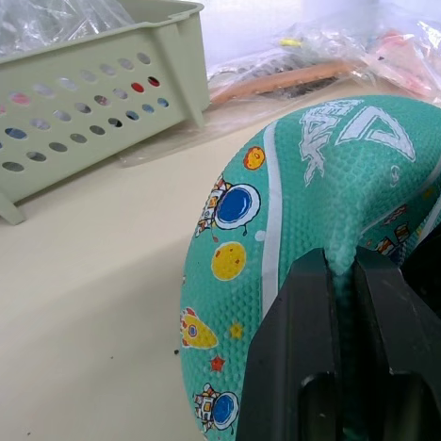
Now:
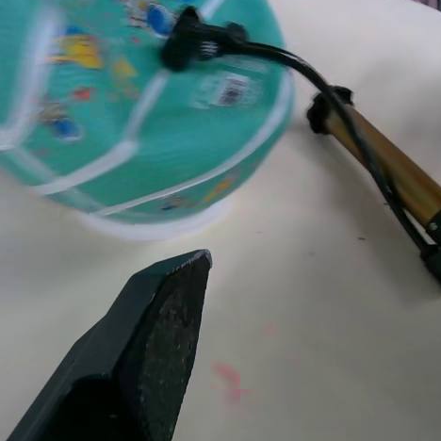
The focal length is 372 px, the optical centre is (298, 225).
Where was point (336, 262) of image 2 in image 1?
out of view
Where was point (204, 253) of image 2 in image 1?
on the gripper
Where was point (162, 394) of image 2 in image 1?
on the gripper
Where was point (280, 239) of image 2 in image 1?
out of view
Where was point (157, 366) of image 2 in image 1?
on the gripper
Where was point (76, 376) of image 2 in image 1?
on the gripper
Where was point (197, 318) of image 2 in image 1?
on the gripper
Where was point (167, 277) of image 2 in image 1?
on the gripper
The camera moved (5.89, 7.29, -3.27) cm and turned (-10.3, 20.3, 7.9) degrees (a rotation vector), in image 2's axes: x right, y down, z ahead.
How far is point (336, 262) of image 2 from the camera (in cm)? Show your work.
Match in image 1: out of view, so can't triangulate
Depth by eye ≈ 23.1 cm
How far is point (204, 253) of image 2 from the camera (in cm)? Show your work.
Match in image 1: it moves with the camera, so can't triangulate
Depth by eye ≈ 9.9 cm
